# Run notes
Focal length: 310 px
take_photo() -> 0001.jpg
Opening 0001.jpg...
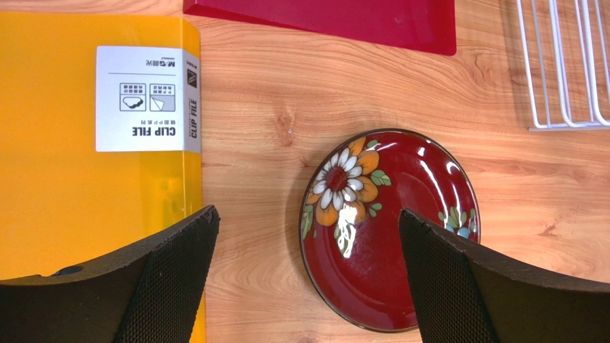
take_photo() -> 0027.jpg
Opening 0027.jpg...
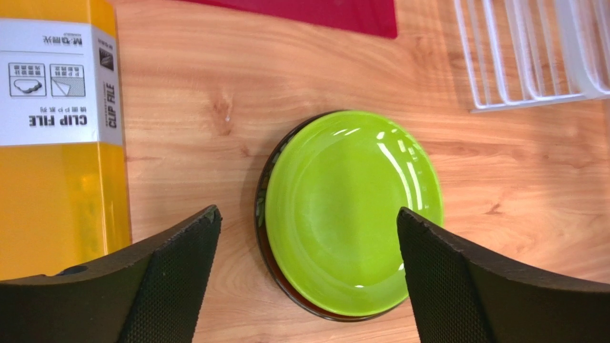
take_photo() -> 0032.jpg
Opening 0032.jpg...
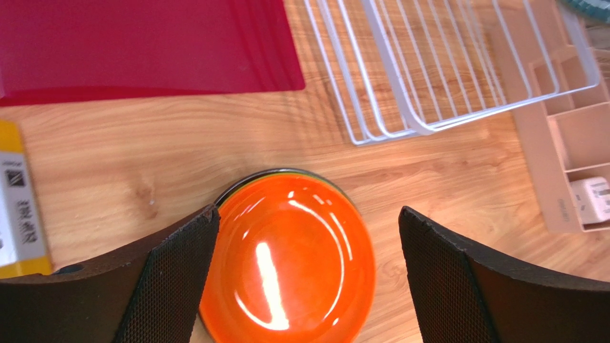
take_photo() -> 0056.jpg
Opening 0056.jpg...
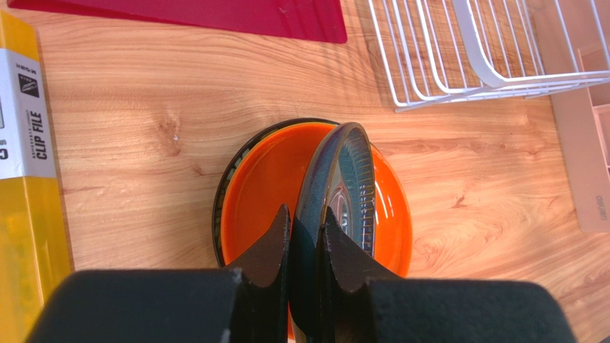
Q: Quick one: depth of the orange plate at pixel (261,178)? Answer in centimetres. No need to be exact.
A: 21
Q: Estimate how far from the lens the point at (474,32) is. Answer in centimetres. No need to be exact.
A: 19
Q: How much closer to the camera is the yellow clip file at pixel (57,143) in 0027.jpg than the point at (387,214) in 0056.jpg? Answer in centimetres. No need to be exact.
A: 8
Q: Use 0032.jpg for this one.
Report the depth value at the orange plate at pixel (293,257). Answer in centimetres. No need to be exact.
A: 26
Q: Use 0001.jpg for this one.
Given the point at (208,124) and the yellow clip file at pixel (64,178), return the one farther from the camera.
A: point at (208,124)
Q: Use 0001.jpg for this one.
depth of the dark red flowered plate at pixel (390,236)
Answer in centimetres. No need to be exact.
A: 25
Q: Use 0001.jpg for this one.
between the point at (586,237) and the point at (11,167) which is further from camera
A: point at (586,237)
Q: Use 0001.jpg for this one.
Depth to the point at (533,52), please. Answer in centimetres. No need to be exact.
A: 32
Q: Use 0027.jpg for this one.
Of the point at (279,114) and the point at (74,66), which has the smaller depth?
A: point at (74,66)
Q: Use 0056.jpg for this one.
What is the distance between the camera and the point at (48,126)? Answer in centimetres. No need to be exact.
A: 18
